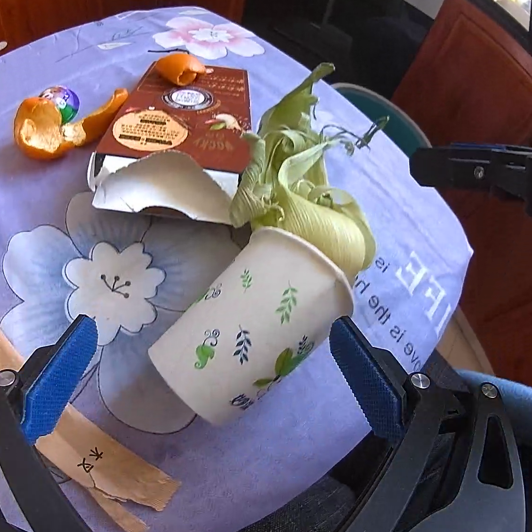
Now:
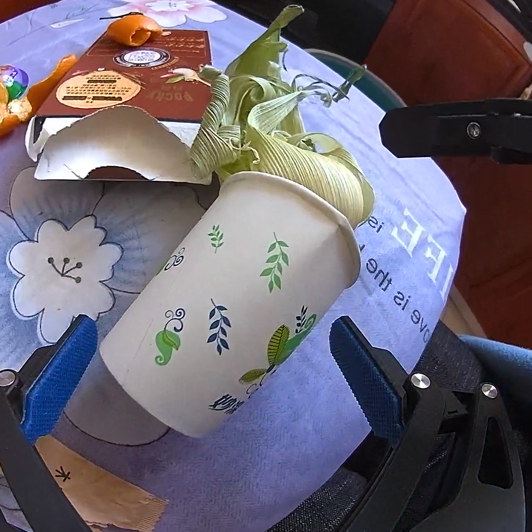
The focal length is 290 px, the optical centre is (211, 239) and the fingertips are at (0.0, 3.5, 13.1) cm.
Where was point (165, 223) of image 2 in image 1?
[202, 253]
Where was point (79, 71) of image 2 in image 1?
[132, 108]
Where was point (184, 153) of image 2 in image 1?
[223, 199]
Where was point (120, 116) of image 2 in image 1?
[170, 161]
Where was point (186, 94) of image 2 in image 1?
[227, 144]
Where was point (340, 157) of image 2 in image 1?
[351, 210]
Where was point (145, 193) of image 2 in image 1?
[186, 226]
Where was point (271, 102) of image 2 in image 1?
[300, 155]
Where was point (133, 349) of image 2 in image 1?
[177, 355]
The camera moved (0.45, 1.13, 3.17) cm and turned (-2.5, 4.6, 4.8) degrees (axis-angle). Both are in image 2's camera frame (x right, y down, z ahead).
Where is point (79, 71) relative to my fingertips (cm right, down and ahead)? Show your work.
Same point in image 1: (132, 108)
Lens distortion: too large to triangulate
Estimated depth ≈ 15.7 cm
Right of the camera ≈ -8.9 cm
Down from the camera ≈ -11.4 cm
Offset = (right, down, depth) - fingertips = (-8.9, -11.4, 15.7) - (0.0, 3.5, 13.1) = (-8.9, -14.9, 2.6) cm
Would the fingertips close on that exact spot? no
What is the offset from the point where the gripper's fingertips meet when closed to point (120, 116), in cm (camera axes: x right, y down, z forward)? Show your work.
Same point in image 1: (170, 161)
Lens distortion: too large to triangulate
Estimated depth ≈ 13.9 cm
Right of the camera ≈ -4.8 cm
Down from the camera ≈ -6.5 cm
Offset = (right, down, depth) - fingertips = (-4.8, -6.5, 13.9) - (0.0, 3.5, 13.1) = (-4.8, -10.0, 0.8) cm
Would the fingertips close on that exact spot? no
